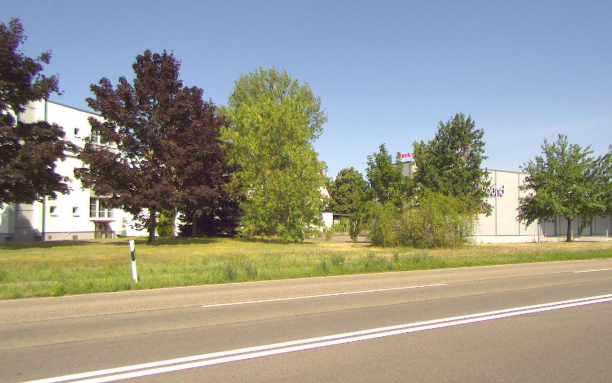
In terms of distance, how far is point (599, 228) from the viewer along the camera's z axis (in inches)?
2880

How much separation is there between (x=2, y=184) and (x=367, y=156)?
81.2 ft

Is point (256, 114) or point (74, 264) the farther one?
point (256, 114)

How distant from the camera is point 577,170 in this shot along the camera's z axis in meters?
34.5

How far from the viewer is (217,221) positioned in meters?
36.5

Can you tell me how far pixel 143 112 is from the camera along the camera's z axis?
23.9 m

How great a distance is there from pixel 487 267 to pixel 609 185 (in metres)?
26.3

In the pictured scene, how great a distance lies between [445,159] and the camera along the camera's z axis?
3042 cm

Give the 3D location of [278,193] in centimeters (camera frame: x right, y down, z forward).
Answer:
(-167, 14, 2638)

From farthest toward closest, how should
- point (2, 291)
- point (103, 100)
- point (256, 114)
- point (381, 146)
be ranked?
point (381, 146) > point (256, 114) > point (103, 100) > point (2, 291)

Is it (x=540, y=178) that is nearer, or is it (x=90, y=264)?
(x=90, y=264)

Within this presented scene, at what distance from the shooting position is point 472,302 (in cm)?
754

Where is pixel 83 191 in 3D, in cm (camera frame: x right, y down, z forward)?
(-1689, 1, 3340)

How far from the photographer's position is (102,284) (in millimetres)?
9875

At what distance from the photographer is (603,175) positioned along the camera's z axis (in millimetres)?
36158

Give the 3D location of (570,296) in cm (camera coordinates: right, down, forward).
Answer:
(487, 185, 811)

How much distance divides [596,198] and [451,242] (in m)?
18.0

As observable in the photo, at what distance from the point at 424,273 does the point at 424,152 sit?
819 inches

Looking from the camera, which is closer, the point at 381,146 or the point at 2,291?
the point at 2,291

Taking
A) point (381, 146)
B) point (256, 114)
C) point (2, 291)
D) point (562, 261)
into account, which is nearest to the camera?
point (2, 291)

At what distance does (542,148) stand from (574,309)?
34123 mm

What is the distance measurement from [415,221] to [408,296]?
15.6 m

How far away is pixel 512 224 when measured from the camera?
60.9 m
